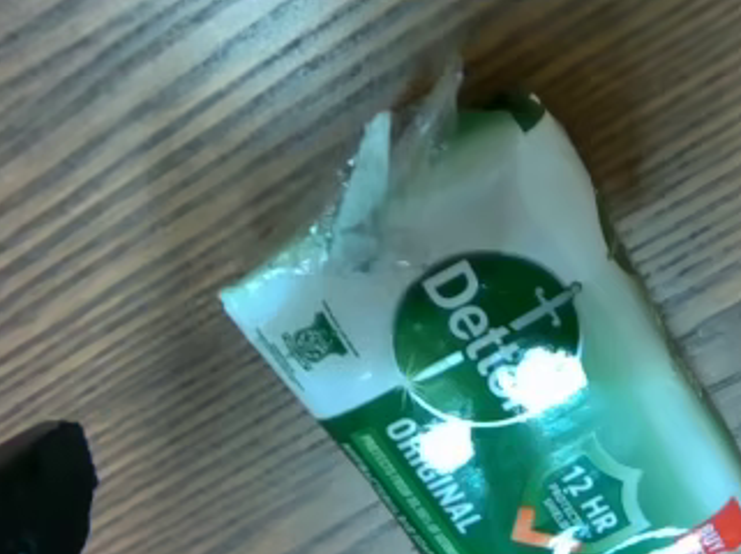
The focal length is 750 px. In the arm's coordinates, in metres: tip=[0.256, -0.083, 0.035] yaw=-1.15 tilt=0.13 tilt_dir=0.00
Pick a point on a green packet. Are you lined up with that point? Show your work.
Green packet: pixel (451, 322)
Where the gripper would land: (429, 392)
Error right in the image: about 0.003 m
Error up in the image: about 0.011 m
Image right, in the arm's axes = (cos(yaw), sin(yaw)) = (cos(-1.15), sin(-1.15)) = (0.408, -0.913)
Image up, in the arm's axes = (-sin(yaw), cos(yaw)) = (0.913, 0.408)
Move = error right * image right + error up * image up = 0.003 * (0.408, -0.913) + 0.011 * (0.913, 0.408) = (0.011, 0.002) m
New position = tip + move = (0.256, -0.083) + (0.011, 0.002) = (0.267, -0.081) m
Distance to move = sqrt(0.011^2 + 0.002^2) = 0.011 m
Lined up (within 0.02 m)? 0.011 < 0.02, so yes
